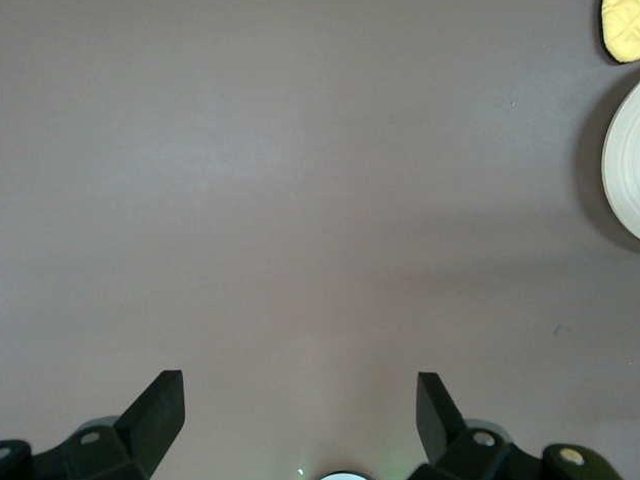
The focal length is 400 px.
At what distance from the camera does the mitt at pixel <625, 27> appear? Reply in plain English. Estimated at 56.7 cm.
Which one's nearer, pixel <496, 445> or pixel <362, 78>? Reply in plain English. Pixel <496, 445> is nearer the lens.
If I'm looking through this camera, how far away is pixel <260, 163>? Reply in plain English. I'd estimate 64.3 cm.
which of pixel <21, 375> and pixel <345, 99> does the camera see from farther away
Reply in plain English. Pixel <21, 375> sits farther back.
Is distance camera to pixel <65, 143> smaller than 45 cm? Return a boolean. False
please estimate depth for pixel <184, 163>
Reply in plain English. Somewhere near 65.1 cm.
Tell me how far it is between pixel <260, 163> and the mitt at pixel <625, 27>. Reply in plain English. The distance is about 57.1 cm.
